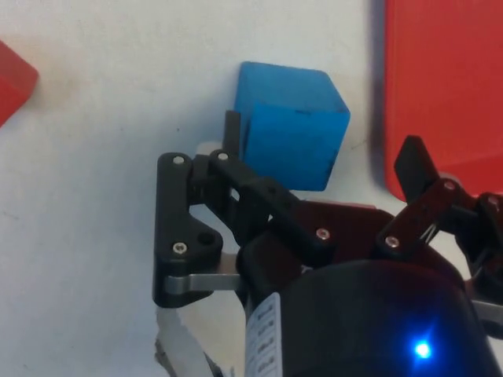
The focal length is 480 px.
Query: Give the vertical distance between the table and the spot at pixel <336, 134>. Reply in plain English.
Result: Relative to the table, the height of the spot at pixel <336, 134> is 5.3 centimetres.
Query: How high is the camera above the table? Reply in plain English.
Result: The camera is 24.7 centimetres above the table.
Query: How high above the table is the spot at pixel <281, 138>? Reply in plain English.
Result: Relative to the table, the height of the spot at pixel <281, 138> is 5.3 centimetres.
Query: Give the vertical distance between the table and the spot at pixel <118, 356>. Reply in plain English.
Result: Relative to the table, the height of the spot at pixel <118, 356> is 0.0 centimetres.
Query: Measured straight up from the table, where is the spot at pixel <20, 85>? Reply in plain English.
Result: The spot at pixel <20, 85> is 2.4 centimetres above the table.
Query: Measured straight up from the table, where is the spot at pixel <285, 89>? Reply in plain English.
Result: The spot at pixel <285, 89> is 3.1 centimetres above the table.
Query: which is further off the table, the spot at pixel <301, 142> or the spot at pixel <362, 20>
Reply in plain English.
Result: The one that's higher is the spot at pixel <301, 142>.
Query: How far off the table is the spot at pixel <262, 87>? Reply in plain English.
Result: Measured up from the table, the spot at pixel <262, 87> is at 3.2 centimetres.
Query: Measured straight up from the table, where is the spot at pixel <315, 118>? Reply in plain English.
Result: The spot at pixel <315, 118> is 5.3 centimetres above the table.
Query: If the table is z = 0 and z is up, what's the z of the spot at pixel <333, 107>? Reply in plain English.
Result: The spot at pixel <333, 107> is 4.7 centimetres above the table.
